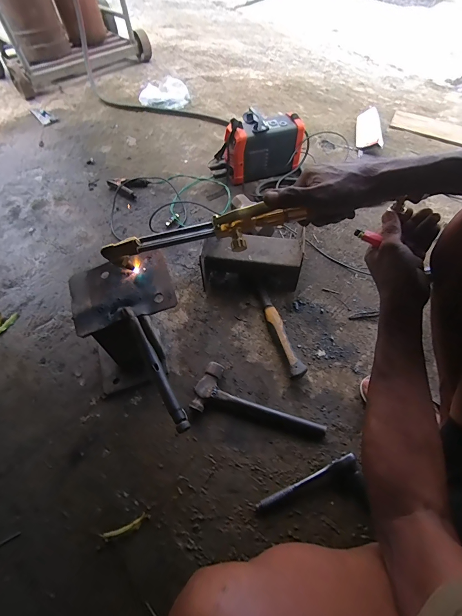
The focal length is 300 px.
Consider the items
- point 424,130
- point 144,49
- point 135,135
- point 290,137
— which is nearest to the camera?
point 290,137

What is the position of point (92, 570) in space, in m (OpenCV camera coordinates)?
(-0.219, 0.415, 0.482)

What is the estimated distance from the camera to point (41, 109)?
135.8 cm

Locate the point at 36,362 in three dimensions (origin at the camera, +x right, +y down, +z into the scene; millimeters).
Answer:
(-445, 124, 697)

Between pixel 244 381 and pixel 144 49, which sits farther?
pixel 144 49

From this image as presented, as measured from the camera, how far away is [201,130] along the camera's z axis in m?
1.24

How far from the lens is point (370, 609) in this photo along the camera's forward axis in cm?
21.6

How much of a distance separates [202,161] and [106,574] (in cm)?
116.6

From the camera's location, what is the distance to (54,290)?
0.81 metres

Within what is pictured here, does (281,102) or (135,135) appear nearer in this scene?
(135,135)

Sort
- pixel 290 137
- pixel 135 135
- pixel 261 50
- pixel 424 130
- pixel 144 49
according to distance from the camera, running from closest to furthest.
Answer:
1. pixel 290 137
2. pixel 135 135
3. pixel 424 130
4. pixel 144 49
5. pixel 261 50

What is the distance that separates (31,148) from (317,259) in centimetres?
118.0

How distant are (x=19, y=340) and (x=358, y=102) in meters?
1.81

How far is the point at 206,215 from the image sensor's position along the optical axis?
3.147 ft

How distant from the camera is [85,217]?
3.181 ft

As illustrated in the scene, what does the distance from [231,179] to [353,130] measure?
2.240ft

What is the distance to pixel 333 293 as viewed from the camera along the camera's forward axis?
0.77 m

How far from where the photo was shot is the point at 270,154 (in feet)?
3.26

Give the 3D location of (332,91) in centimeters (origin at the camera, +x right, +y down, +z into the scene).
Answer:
(54.7, -117.0, 164.3)

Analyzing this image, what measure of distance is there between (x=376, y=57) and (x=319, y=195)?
2606mm

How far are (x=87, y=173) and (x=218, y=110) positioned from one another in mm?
649

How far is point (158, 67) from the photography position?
159.6 cm

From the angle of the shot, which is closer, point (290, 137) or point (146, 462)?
point (146, 462)
